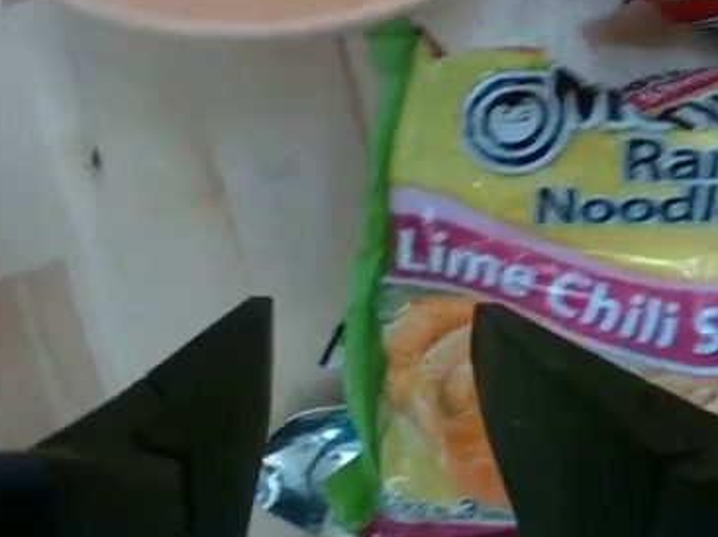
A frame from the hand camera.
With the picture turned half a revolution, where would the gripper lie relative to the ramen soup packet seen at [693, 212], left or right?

right

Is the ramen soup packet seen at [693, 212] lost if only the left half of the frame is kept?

yes

